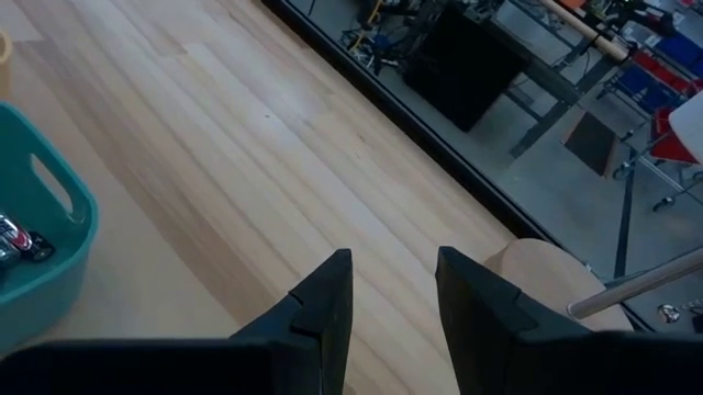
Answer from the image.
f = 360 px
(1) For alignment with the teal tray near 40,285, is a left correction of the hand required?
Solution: yep
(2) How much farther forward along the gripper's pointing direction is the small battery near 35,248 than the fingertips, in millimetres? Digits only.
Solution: 57
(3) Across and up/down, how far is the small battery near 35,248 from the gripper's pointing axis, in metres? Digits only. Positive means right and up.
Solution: (-0.164, -0.027)
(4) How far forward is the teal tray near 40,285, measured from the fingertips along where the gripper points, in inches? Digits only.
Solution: 0.3
